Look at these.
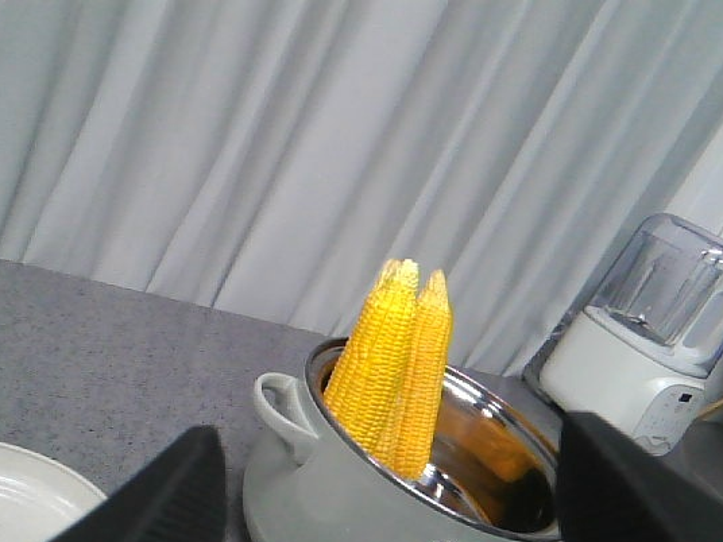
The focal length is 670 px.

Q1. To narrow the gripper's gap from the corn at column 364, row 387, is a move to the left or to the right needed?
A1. Left

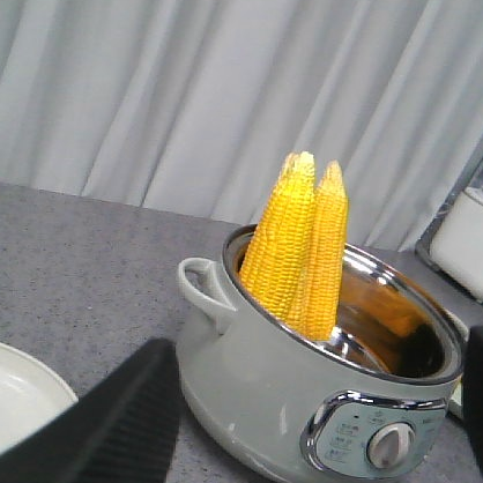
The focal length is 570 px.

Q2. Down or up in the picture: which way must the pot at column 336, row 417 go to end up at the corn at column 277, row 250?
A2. Up

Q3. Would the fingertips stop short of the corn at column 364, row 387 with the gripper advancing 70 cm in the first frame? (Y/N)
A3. N

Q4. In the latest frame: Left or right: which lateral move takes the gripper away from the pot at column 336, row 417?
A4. Left

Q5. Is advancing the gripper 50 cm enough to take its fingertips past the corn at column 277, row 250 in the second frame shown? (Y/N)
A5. Y

